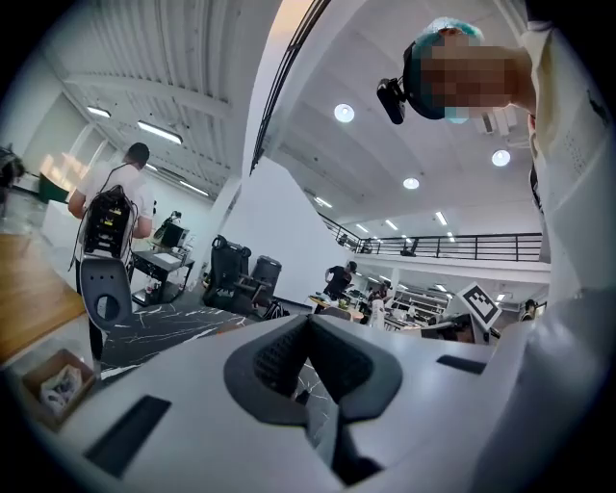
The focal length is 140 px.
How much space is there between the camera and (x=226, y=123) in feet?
4.641

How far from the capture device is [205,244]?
2.514 metres

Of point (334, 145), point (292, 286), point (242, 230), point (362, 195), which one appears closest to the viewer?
point (242, 230)

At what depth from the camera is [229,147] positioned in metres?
2.285

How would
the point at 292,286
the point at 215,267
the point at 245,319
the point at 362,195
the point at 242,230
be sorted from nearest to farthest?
the point at 245,319 < the point at 215,267 < the point at 242,230 < the point at 292,286 < the point at 362,195

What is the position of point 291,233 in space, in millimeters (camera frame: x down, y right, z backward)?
(-335, -494, -4304)

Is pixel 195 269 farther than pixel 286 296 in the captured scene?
No

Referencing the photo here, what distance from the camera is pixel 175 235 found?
252.1cm

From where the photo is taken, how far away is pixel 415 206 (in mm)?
5926

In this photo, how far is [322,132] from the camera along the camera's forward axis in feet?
15.370

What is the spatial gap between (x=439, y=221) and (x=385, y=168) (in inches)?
157.97

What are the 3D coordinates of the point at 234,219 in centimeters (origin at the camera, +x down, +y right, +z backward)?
(-67.4, -192.3, -355.6)

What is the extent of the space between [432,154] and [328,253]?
201.43 inches

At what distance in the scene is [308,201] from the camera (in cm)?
471.7

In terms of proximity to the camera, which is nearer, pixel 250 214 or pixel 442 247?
pixel 250 214

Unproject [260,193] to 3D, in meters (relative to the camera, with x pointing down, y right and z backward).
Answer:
(-1.487, -1.361, -3.948)

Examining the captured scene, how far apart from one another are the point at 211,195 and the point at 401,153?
7.276 metres

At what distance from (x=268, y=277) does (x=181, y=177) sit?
5163mm

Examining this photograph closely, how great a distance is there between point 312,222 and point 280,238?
4.011 feet

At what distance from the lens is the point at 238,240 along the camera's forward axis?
3.562 meters

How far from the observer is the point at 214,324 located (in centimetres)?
58.4

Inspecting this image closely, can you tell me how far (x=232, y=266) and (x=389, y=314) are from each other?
3876 millimetres
